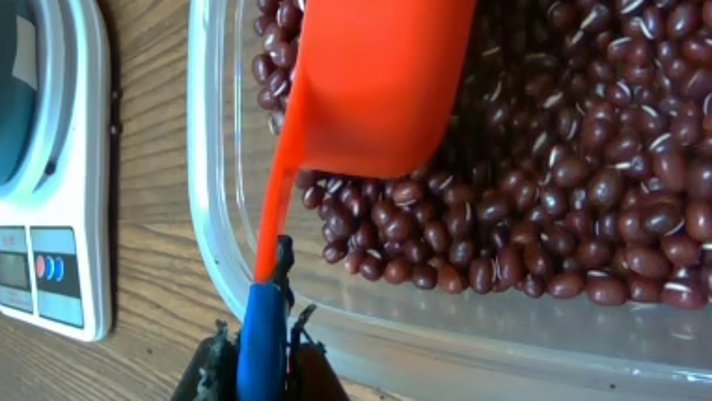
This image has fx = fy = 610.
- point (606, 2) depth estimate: 13.7 centimeters
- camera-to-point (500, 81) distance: 14.4 centimeters
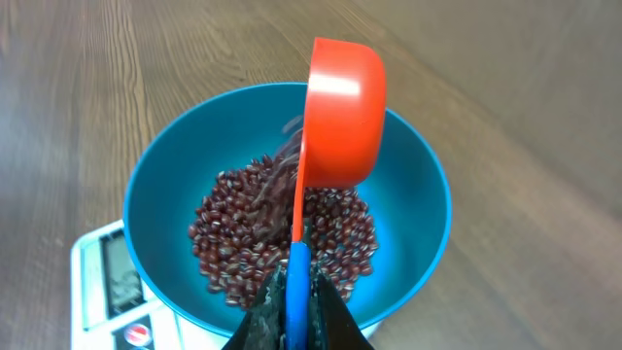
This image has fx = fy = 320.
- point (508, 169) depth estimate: 32.1 centimeters
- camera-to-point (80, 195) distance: 27.9 centimeters
